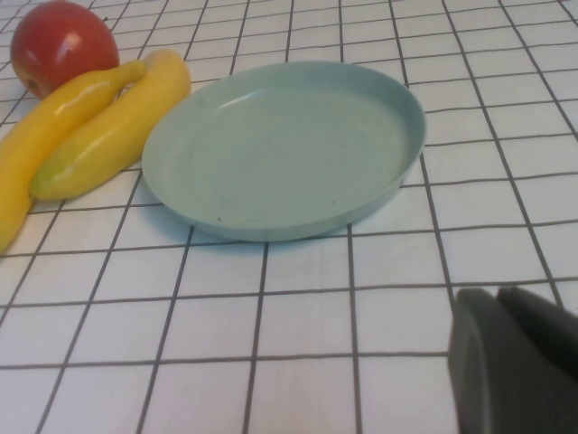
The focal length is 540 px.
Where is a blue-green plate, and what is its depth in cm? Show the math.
Position in the image: (284, 145)
Edge pixels: (143, 175), (426, 128)
Apparent span = sqrt((426 - 143)^2 + (175 - 128)^2) = 287 px
Real span ≈ 18.4 cm
Distance = focal length * real span / apparent span = 540 * 18.4 / 287 = 34.6 cm
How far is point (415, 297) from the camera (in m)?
0.276
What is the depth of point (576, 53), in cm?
42.6
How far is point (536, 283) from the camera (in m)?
0.273
